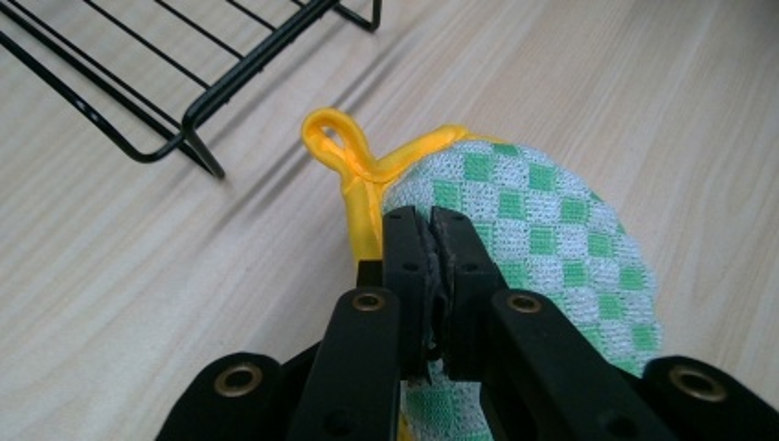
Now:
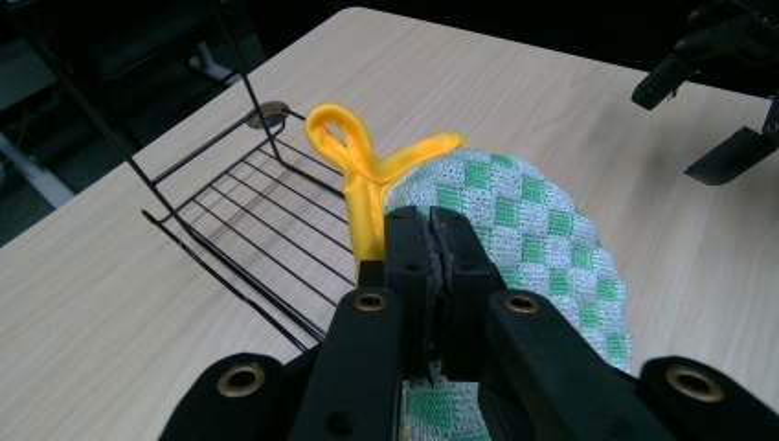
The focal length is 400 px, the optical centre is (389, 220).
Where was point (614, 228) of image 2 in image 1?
[599, 16]
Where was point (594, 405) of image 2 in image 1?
on the gripper
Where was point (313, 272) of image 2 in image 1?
[156, 36]
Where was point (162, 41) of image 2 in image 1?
out of view
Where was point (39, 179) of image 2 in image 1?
out of view
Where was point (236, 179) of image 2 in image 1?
out of view
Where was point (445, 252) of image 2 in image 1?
on the gripper
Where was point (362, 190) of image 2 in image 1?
moved
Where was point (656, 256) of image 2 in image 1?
[647, 55]
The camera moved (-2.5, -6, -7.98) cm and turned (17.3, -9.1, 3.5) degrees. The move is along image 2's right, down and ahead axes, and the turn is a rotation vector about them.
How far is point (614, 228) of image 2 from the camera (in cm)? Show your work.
Match in image 1: (599, 16)
Lens distortion: small
Without the rotation = (599, 16) rotated by (-17.3, 9.1, -3.5) degrees = (650, 126)
Disparity in y = 126 − 228 = -102 px
Pixels from centre = 126 − 220 = -94 px
Depth = (focal length × move down − pixels from centre × move ahead) / disparity = (400 × (-6) − (-94) × (-7.98)) / (-102) = (-2400 − 750.12) / (-102) = -3150.12 / (-102) = 30.9 cm
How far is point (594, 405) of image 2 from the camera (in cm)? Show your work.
Match in image 1: it moves with the camera, so can't triangulate
Estimated depth ≈ 5.1 cm
